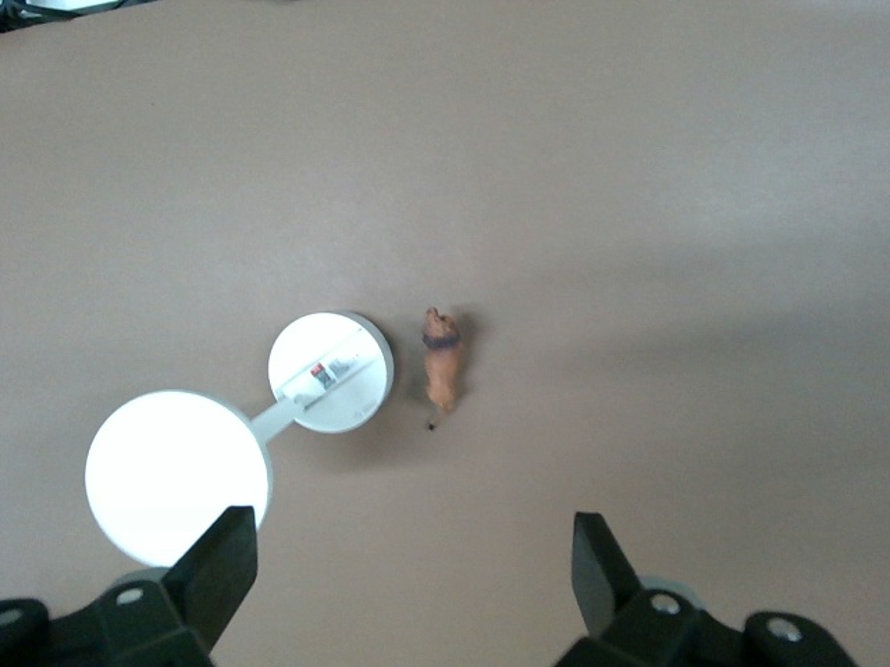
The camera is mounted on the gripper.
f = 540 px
fingertip-to-lamp at [177, 457] distance: 24.4cm
